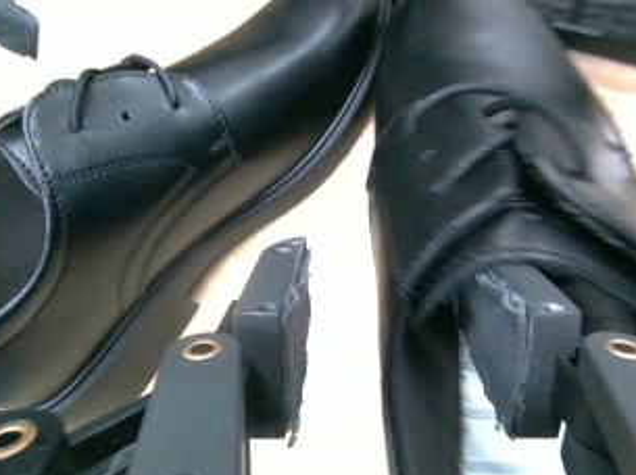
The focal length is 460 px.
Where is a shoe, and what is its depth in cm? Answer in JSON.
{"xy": [153, 159], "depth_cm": 17.1}
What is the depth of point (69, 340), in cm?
17.7
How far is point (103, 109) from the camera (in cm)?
16.4
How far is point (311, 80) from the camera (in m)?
0.21
